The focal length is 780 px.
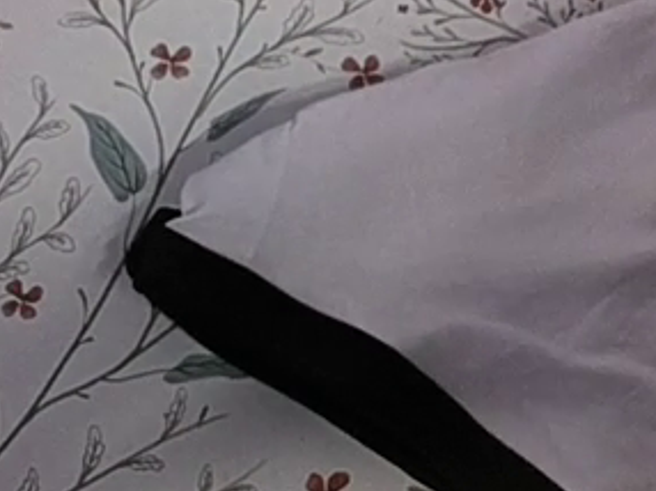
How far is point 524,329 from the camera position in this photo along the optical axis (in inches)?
8.85

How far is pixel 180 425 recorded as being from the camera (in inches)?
8.36

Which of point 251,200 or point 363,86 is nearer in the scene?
point 251,200

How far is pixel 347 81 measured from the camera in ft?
0.817

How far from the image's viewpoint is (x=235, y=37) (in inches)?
9.68

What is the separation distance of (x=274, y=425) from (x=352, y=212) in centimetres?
6.4

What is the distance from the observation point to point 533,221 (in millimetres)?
237

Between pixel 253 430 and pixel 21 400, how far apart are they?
0.217ft

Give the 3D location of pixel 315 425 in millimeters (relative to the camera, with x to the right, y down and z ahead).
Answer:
(-4, 51, 219)

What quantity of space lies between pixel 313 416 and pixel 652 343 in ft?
0.359

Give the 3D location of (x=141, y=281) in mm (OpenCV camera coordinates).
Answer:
(-50, 10, 207)

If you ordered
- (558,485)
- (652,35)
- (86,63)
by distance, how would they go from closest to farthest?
1. (558,485)
2. (86,63)
3. (652,35)

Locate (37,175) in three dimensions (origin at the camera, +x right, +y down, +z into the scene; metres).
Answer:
(-0.087, -0.021, 0.223)

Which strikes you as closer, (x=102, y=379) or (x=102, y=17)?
(x=102, y=379)

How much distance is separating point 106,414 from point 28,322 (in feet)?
0.113

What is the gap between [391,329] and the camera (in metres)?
0.220

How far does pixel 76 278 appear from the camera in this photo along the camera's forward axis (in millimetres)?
217

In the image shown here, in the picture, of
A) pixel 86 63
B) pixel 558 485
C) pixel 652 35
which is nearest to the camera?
pixel 558 485

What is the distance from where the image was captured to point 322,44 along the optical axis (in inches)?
9.87

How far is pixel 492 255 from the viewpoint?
232 mm

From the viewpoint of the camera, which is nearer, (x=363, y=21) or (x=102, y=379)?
(x=102, y=379)

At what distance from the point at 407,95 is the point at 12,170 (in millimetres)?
121
